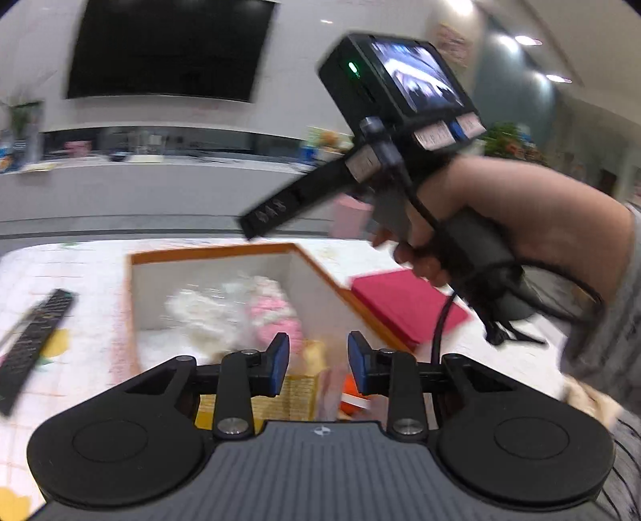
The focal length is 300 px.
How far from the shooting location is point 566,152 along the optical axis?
3371mm

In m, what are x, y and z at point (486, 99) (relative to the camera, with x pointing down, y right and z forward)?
(-1.659, 1.620, 2.261)

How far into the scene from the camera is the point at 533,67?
2255mm

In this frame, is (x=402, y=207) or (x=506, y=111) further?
(x=506, y=111)

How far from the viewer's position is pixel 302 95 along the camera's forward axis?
67.05 inches

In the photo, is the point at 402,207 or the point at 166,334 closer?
the point at 402,207

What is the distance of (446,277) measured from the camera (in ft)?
0.625

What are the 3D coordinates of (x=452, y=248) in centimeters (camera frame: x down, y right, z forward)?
(-1.2, 7.8, 16.6)

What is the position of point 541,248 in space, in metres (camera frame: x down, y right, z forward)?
(-0.012, 0.130, 0.141)

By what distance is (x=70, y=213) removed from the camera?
123.0 centimetres

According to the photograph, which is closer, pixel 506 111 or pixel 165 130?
pixel 165 130

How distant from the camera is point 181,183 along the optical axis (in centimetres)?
147.4

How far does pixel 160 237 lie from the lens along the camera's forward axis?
1.322m

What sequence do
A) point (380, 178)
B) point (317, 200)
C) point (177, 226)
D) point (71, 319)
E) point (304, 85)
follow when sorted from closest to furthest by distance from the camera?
point (380, 178), point (317, 200), point (71, 319), point (177, 226), point (304, 85)

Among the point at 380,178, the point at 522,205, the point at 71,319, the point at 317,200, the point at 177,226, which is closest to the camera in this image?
the point at 522,205

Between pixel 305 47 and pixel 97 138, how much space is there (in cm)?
140.3

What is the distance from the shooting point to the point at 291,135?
1.829m

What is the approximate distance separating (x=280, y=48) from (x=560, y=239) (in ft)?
6.324

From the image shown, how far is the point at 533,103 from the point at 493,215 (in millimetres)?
3971

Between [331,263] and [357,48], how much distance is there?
0.484m

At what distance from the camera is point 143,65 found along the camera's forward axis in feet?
3.684

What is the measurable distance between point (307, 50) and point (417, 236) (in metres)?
1.920

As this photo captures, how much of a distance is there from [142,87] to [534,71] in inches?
155.28
